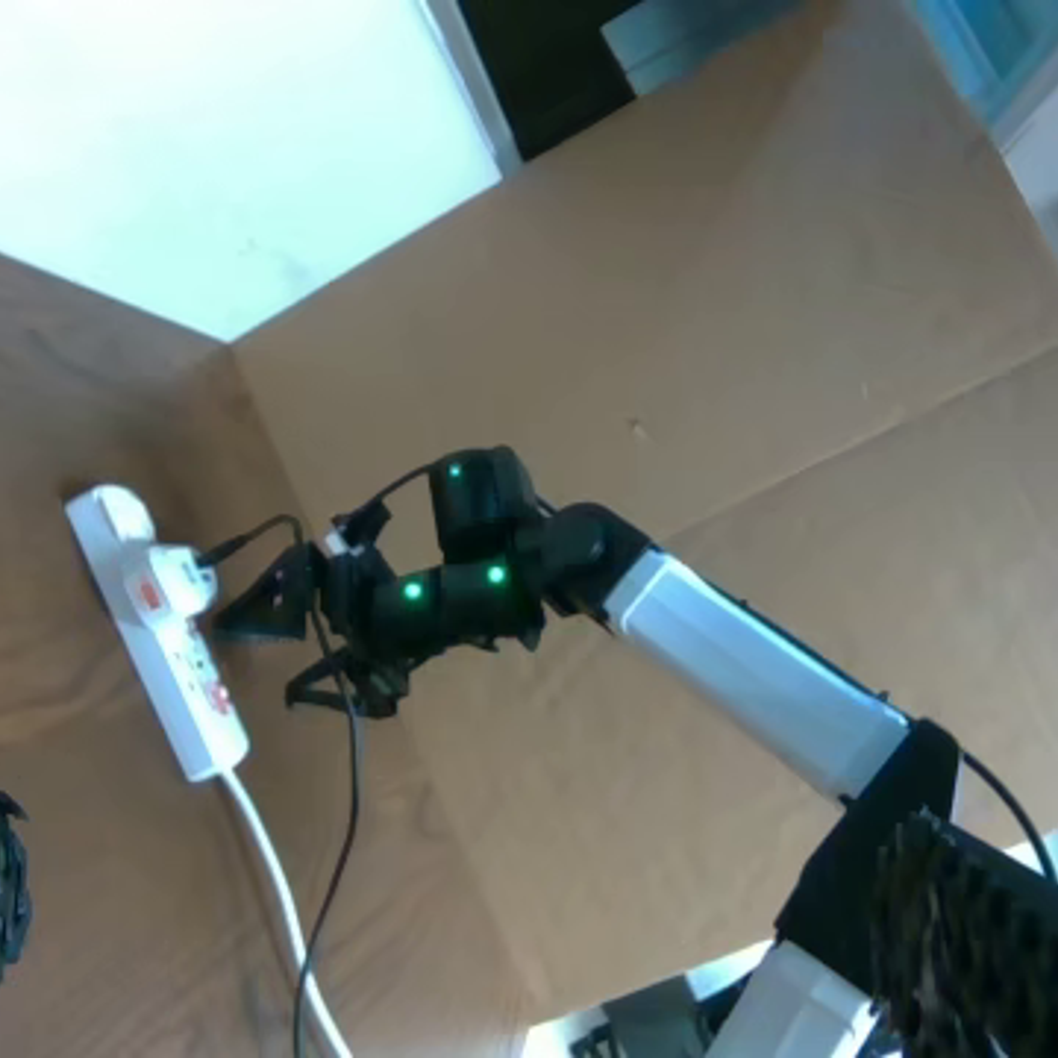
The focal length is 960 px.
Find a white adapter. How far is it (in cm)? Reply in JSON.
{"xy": [157, 586], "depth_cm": 60.9}
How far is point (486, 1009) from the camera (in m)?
0.900
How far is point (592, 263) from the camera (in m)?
0.969
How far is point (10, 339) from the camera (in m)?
0.674
